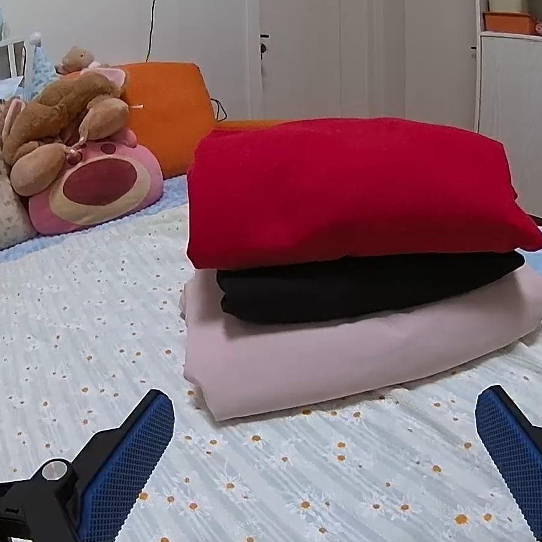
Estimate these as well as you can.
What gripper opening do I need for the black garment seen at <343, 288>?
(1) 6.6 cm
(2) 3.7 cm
(2) 3.7 cm

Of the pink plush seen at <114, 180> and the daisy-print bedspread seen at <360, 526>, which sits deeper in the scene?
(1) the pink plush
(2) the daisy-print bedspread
(1) the pink plush

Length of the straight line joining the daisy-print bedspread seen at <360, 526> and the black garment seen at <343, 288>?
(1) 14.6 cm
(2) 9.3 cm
(1) 14.6 cm

